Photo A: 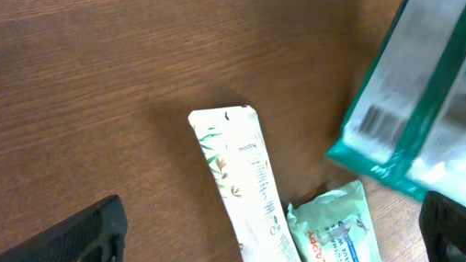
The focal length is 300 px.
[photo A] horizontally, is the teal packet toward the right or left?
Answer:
Right.
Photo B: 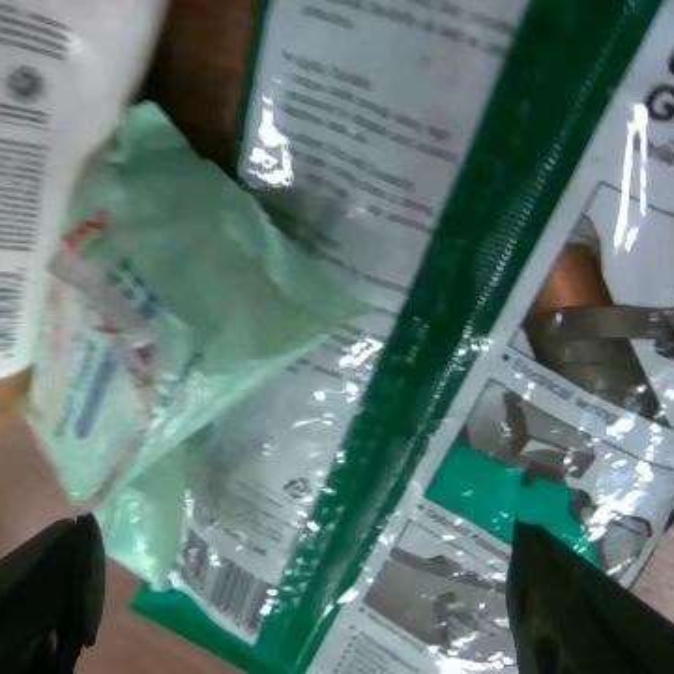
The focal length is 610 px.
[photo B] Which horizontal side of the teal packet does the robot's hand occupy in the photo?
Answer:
Right.
